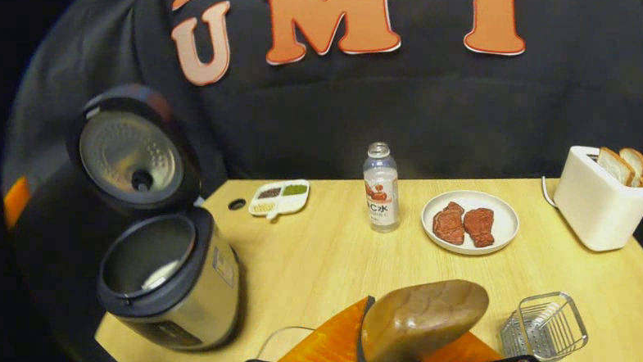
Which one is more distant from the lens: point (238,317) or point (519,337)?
point (238,317)
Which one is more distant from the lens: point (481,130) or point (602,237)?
point (481,130)
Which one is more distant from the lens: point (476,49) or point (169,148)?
point (476,49)
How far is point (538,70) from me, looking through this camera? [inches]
17.1 in
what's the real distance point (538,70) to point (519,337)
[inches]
26.3 in
